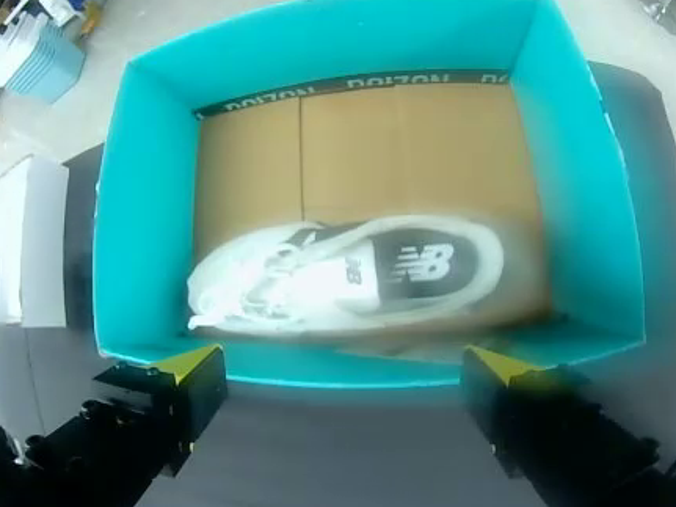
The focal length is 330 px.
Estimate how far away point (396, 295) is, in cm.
23.0
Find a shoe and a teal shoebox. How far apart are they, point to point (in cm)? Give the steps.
Shoe: at (383, 273), depth: about 23.4 cm
Teal shoebox: at (505, 30), depth: about 24.7 cm
Offset across the image: about 25.4 cm
Depth offset = 24.7 - 23.4 = 1.3 cm
Straight-line distance = sqrt(offset across the image^2 + depth offset^2) = sqrt(25.4^2 + 1.3^2) = 25.4 cm
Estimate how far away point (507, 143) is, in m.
0.319
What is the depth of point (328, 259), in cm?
24.3
